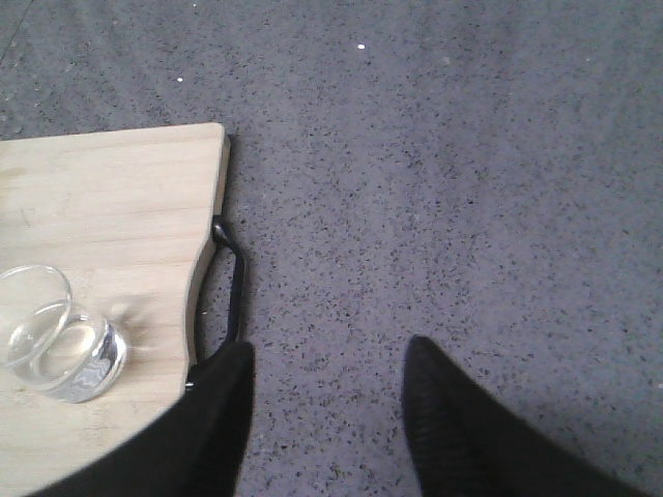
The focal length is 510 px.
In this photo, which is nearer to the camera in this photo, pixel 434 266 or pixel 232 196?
pixel 434 266

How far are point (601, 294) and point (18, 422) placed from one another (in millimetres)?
306

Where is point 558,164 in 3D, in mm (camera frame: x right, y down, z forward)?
(145, -48, 331)

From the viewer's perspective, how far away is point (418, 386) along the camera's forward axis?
0.338 feet

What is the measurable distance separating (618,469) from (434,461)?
18.5cm

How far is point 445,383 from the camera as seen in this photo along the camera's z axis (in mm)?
92

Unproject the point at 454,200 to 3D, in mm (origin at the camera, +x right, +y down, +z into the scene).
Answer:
(76, -24, 323)

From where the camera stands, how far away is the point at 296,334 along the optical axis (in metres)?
0.281

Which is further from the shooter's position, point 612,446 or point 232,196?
point 232,196

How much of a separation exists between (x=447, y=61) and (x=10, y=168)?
1.078ft

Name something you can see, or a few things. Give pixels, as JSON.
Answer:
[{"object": "beaker", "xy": [57, 345]}]

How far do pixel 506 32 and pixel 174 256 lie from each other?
12.36 inches

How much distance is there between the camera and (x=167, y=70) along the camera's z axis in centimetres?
42.9

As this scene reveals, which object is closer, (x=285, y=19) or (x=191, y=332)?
(x=191, y=332)

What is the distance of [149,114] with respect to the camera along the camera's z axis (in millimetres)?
399

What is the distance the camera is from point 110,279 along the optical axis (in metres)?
0.293

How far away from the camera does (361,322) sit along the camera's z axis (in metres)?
0.282

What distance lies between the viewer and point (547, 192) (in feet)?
1.049
